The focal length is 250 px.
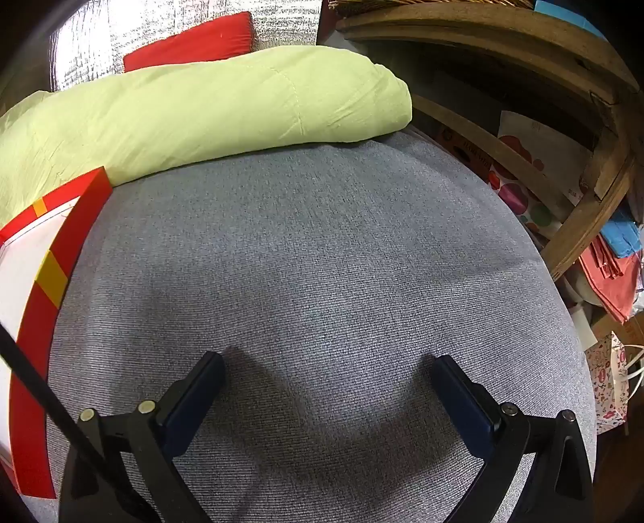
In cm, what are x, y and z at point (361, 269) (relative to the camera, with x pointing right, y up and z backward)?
(2.0, 0.8, -13.8)

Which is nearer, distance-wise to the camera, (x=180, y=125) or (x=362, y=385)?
(x=362, y=385)

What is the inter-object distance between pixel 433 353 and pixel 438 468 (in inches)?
2.28

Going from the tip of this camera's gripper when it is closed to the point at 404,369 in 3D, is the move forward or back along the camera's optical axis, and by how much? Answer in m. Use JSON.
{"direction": "back", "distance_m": 0.023}

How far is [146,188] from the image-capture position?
0.169 meters

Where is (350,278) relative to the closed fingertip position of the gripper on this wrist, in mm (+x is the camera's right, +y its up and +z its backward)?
(12, 39, -4)

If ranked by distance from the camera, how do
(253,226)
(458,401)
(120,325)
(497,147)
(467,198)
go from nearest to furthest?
(458,401), (120,325), (253,226), (467,198), (497,147)

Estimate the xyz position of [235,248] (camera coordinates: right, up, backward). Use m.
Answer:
(-0.054, 0.021, -0.138)

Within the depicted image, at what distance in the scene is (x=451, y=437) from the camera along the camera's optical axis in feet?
0.288

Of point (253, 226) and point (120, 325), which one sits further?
point (253, 226)

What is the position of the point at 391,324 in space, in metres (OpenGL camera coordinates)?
(0.033, -0.020, -0.120)

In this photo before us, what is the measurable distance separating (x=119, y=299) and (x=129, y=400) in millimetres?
60

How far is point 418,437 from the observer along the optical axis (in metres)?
0.088

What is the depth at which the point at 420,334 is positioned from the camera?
0.385 feet

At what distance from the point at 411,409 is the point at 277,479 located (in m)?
0.064

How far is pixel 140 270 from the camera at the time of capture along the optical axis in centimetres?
12.1

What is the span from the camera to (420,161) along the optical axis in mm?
228

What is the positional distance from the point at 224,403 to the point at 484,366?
131mm

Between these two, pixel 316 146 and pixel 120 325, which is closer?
pixel 120 325

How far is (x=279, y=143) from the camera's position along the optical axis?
0.206 metres

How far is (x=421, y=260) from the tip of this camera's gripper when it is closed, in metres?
0.080

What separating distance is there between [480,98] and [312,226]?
65.7 centimetres

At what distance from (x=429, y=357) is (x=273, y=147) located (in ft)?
0.728

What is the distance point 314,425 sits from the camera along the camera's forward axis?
0.089 meters

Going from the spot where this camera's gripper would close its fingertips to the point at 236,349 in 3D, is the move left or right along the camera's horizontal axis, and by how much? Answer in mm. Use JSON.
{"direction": "left", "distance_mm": 41}

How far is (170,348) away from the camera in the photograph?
9.9 centimetres

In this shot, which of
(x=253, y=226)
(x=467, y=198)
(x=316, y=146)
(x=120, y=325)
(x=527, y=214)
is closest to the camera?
(x=120, y=325)
